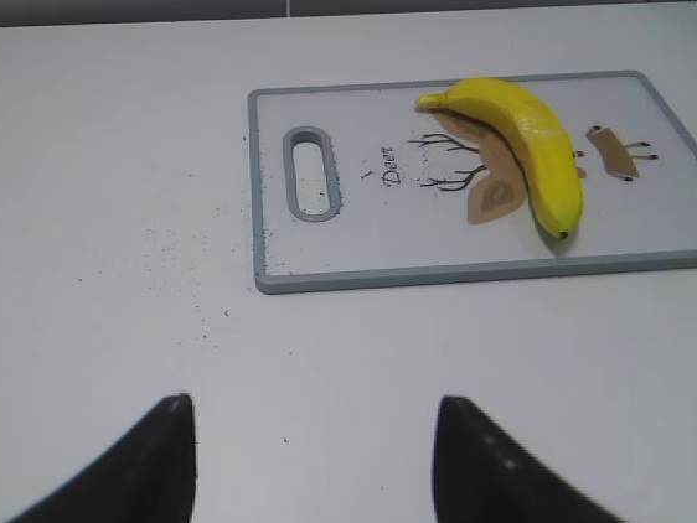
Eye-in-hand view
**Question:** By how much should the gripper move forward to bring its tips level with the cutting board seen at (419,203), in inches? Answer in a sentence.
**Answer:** The axial distance from the jaws to the cutting board seen at (419,203) is 13.6 inches.

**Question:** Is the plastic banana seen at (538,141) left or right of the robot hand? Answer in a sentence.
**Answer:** From the hand's current position, the plastic banana seen at (538,141) is to the right.

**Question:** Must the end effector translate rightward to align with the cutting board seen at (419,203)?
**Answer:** Yes

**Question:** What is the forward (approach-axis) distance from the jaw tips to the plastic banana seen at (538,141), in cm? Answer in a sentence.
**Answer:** Measured along the approach axis, the fingertips are short of the plastic banana seen at (538,141) by 35.7 centimetres.

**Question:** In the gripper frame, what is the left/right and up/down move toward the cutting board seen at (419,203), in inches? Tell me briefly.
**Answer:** You'd move 3.2 inches to the right and 1.3 inches down.

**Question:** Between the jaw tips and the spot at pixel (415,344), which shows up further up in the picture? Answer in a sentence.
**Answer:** The spot at pixel (415,344) is further up in the picture.

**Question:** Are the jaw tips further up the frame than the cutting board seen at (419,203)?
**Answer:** No.

